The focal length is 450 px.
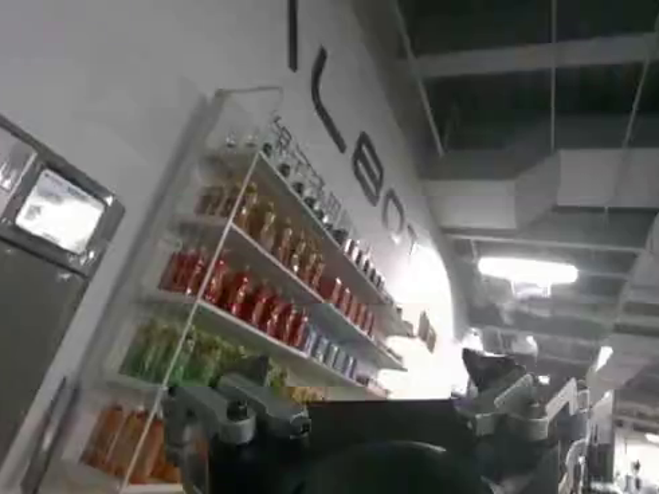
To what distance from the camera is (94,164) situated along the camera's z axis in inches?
66.69

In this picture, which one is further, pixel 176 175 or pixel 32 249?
pixel 176 175

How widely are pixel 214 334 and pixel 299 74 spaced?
163.9cm

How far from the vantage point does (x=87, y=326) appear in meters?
1.778

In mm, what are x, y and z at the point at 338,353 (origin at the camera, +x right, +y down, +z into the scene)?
(70, 757, 3147)

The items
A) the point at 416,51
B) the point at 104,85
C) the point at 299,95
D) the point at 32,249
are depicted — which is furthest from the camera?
the point at 416,51

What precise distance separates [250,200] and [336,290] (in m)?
0.951

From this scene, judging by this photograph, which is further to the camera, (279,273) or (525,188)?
(525,188)

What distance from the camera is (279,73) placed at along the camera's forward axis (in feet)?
8.380

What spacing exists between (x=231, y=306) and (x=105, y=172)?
737mm

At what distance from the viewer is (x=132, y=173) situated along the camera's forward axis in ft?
6.016

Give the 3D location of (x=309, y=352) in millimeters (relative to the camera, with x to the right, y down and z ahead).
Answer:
(-122, 654, 2758)

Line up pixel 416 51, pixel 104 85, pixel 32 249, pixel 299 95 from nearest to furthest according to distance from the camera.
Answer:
pixel 32 249, pixel 104 85, pixel 299 95, pixel 416 51

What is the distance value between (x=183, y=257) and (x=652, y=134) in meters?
4.291

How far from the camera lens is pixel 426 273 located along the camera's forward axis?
5517 mm

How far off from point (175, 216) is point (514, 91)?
373.6cm

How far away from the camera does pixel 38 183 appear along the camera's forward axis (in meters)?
0.617

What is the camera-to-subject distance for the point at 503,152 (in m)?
4.683

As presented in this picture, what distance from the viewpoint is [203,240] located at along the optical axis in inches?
74.10

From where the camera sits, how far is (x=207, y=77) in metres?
2.108

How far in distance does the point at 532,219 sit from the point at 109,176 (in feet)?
15.871

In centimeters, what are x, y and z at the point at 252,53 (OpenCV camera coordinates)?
(-39.6, -100.8, 234.9)

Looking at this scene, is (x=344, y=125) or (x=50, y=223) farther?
(x=344, y=125)
